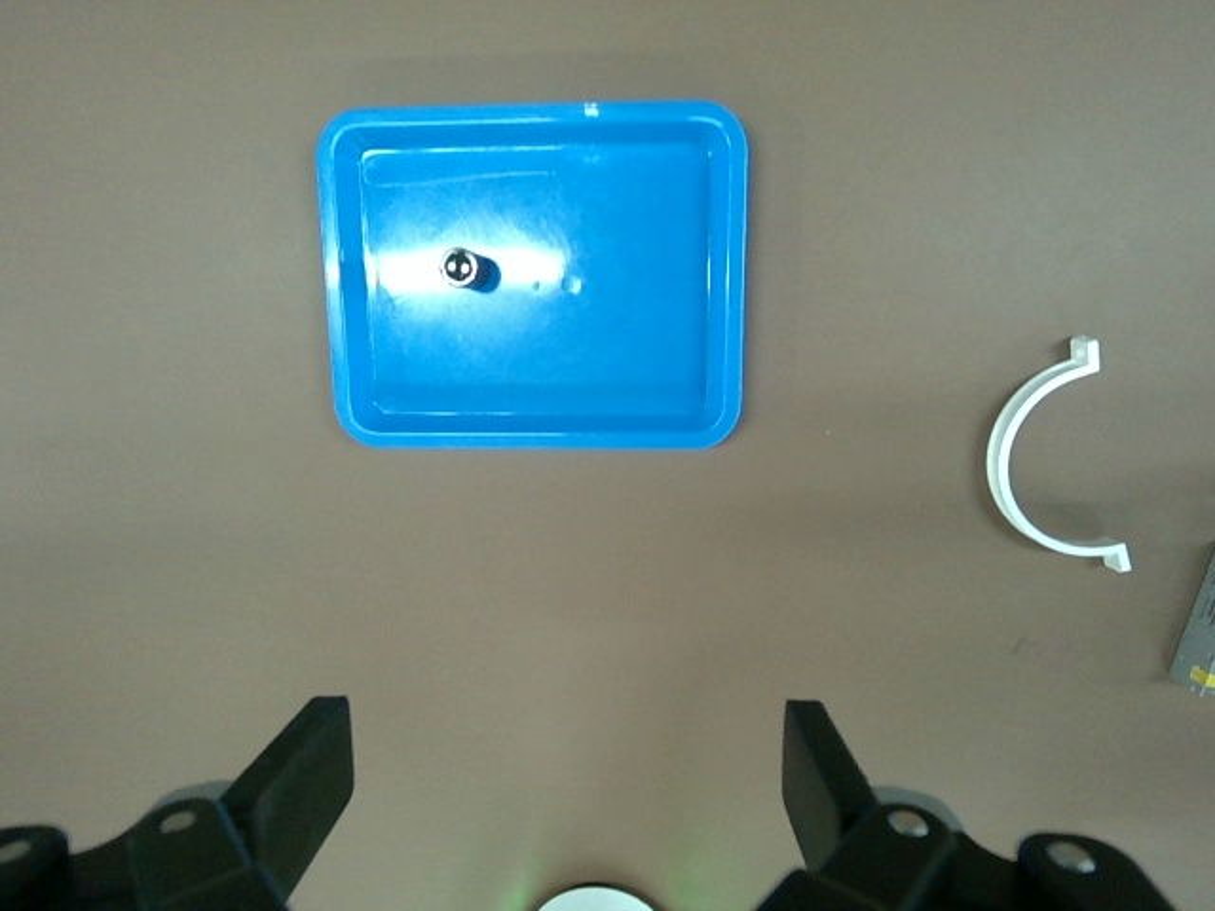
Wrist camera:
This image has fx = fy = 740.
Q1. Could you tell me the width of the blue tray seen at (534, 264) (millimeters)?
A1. about 332 millimeters

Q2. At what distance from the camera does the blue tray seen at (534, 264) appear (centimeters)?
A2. about 60.4 centimeters

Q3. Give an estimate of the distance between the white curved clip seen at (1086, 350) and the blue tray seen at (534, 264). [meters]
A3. about 0.445 meters

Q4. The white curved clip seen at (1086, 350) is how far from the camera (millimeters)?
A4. about 574 millimeters

